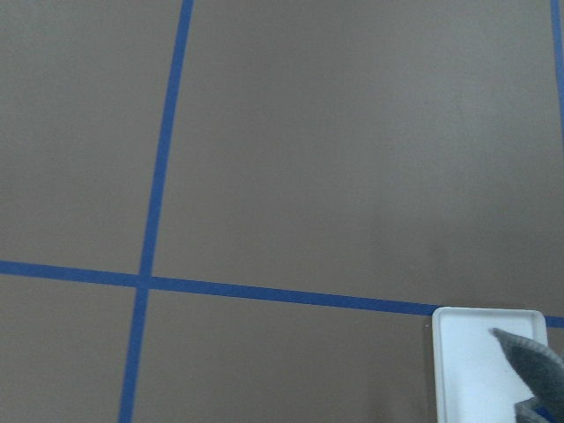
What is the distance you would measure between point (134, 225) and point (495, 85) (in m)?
0.382

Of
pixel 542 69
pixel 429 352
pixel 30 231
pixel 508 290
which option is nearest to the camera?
pixel 30 231

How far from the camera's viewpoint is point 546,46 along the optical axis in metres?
0.448

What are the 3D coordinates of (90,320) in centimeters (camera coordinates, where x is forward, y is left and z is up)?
(31.3, 14.7, -8.2)

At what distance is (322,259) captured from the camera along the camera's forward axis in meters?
0.354

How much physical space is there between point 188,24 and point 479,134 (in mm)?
302

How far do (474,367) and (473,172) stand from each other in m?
0.180

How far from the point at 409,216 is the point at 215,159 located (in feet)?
0.600

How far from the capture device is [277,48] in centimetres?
39.0

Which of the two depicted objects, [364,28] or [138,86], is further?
[364,28]

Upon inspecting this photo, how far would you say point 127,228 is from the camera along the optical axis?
332mm

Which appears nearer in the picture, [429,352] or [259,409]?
[259,409]

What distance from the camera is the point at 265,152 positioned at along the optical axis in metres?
0.366

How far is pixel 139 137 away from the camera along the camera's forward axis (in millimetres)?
349

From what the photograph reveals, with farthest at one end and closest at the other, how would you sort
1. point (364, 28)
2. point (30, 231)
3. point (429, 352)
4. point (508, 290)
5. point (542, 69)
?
point (542, 69)
point (364, 28)
point (508, 290)
point (429, 352)
point (30, 231)

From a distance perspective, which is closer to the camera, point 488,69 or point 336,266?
point 336,266

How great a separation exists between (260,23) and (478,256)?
0.988 feet

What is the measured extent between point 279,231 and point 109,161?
0.504 feet

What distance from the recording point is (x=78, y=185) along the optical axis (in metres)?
0.332

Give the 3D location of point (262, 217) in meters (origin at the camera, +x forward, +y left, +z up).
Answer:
(0.353, 0.017, -0.003)

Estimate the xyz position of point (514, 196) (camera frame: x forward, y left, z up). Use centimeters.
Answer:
(39.9, -22.7, 1.6)

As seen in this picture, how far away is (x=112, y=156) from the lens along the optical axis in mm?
342

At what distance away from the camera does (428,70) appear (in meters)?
0.414
